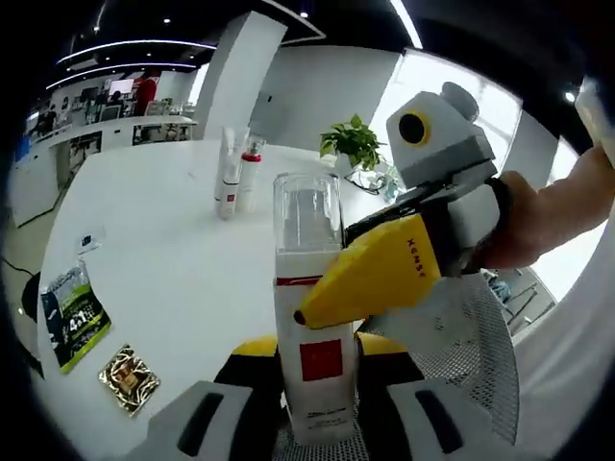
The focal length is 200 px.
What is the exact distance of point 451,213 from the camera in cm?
6.4

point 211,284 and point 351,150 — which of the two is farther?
point 351,150

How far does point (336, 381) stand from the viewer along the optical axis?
0.242 feet

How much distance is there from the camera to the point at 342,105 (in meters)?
2.300

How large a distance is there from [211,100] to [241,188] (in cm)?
250.6

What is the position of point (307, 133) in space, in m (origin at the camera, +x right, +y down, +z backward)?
(-0.134, -1.602, -2.676)

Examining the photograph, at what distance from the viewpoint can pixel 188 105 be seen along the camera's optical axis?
323.5 cm

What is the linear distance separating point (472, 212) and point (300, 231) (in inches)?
2.66

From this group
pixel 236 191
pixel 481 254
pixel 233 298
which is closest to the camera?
pixel 481 254

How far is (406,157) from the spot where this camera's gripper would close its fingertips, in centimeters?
13.3

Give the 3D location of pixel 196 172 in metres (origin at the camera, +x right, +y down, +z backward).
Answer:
(-0.378, -0.222, -0.528)

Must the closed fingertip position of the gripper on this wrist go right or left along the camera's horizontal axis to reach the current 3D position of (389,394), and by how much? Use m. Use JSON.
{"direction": "right", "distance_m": 0.027}

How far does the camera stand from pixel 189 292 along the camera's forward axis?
0.222 metres

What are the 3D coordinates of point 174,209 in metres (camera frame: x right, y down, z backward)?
(-0.298, -0.070, -0.345)

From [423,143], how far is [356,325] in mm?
256

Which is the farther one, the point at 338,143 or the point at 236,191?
the point at 338,143

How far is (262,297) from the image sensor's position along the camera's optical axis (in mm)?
266

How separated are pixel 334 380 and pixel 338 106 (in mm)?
2991

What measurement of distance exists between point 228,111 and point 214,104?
0.247 m

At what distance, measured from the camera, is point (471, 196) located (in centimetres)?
6.1

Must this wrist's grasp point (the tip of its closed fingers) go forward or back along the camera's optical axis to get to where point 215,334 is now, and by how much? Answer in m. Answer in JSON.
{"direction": "forward", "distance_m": 0.069}

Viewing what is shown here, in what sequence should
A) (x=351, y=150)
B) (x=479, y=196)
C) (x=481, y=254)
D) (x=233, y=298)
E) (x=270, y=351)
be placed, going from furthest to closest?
1. (x=351, y=150)
2. (x=233, y=298)
3. (x=481, y=254)
4. (x=270, y=351)
5. (x=479, y=196)

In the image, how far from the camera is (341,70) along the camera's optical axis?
6.920ft

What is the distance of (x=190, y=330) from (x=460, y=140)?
29.7cm

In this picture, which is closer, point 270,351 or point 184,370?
point 270,351

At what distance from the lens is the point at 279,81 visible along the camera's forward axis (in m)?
2.602

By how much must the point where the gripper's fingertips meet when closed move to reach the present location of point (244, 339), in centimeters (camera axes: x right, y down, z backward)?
(-8.1, 6.0, -8.0)
